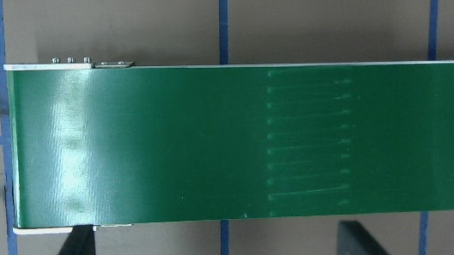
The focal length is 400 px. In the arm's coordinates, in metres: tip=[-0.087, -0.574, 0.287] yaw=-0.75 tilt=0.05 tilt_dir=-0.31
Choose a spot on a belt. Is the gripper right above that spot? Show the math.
Belt: pixel (205, 140)
Spot straight below the gripper: (183, 131)
Gap right in the image ≈ 0.021 m
Gap up in the image ≈ -0.009 m
Image right, in the arm's axes = (cos(yaw), sin(yaw)) = (cos(-0.75), sin(-0.75)) = (0.732, -0.682)
Image up, in the arm's axes = (-sin(yaw), cos(yaw)) = (0.682, 0.732)
Move = gap right × image right + gap up × image up = 0.021 × (0.732, -0.682) + (-0.009) × (0.682, 0.732) = (0.009, -0.021) m
Target = tip + move = (-0.087, -0.574) + (0.009, -0.021) = (-0.078, -0.595) m
Length of the move = √(0.009² + (-0.021)²) = 0.023 m
Lined up (within 0.02 m)? 0.023 ≥ 0.02, so no
